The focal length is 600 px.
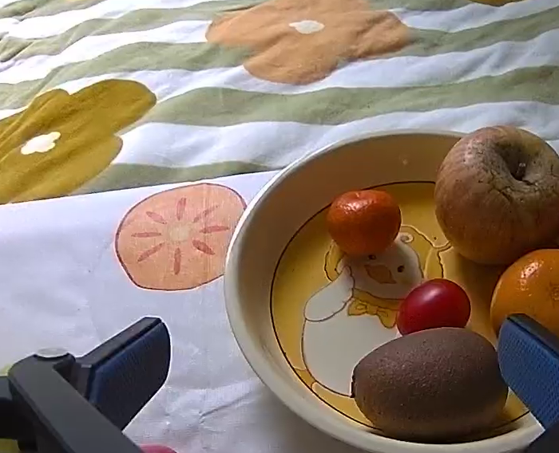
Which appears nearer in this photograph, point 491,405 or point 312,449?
point 491,405

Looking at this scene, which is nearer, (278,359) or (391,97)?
(278,359)

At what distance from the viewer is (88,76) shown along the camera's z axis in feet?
2.59

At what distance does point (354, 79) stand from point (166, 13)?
0.35 meters

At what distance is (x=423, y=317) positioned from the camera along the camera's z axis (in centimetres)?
26.0

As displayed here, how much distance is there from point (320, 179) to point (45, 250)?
17.1 centimetres

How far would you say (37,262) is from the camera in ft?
1.11

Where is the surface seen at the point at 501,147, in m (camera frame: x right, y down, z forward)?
(0.107, -0.038, 0.272)

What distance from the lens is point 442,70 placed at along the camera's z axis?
0.74m

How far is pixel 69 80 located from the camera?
2.600 ft

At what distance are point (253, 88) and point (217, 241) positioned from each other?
437 mm

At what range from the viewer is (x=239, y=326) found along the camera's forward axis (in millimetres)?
257

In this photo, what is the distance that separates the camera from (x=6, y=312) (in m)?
0.31

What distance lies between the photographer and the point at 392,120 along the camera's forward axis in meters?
0.68

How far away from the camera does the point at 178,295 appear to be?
12.40 inches

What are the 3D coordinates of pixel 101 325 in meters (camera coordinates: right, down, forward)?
(-0.095, 0.053, 0.305)

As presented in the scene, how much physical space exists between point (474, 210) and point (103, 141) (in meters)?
0.52

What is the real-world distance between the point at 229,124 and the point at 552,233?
484 mm

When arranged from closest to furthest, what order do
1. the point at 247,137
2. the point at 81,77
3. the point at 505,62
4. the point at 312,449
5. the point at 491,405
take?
the point at 491,405 → the point at 312,449 → the point at 247,137 → the point at 505,62 → the point at 81,77

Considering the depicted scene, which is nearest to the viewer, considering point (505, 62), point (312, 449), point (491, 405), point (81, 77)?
point (491, 405)

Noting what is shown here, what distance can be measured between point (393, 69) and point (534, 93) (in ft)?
0.62

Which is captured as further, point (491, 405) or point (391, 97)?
point (391, 97)

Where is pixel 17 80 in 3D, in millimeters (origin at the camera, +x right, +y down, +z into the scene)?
(-408, -218, 835)
